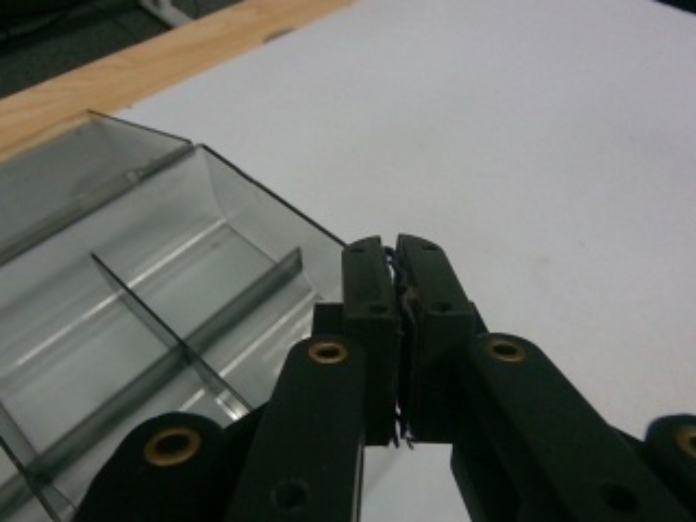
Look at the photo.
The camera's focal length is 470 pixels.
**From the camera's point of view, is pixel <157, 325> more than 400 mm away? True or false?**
false

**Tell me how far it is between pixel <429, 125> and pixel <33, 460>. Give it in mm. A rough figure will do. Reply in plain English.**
In the real scene, pixel <429, 125> and pixel <33, 460> are separated by 254 mm, point to point.

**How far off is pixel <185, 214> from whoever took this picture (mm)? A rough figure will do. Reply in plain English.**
From the viewpoint of this photo, pixel <185, 214> is 221 mm away.

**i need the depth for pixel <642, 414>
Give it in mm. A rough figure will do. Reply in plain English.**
The z-distance from the camera to pixel <642, 414> is 186 mm.

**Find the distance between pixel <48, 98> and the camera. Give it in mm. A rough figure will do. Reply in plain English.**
The depth at pixel <48, 98> is 315 mm.

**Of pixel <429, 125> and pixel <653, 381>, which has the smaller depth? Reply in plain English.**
Comparing pixel <429, 125> and pixel <653, 381>, the smaller distance from the camera belongs to pixel <653, 381>.

